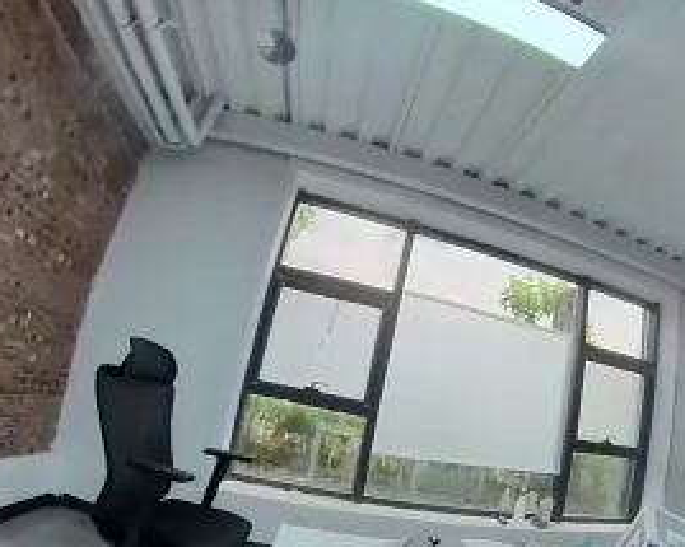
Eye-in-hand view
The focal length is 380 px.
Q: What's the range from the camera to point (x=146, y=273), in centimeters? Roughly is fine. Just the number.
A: 262
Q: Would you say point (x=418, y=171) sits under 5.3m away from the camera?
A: yes
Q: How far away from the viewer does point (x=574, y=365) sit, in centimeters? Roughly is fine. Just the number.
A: 281
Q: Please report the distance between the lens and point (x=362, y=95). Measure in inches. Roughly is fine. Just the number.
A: 95
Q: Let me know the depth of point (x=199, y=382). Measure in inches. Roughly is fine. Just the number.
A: 96
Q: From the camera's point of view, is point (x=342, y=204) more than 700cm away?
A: no
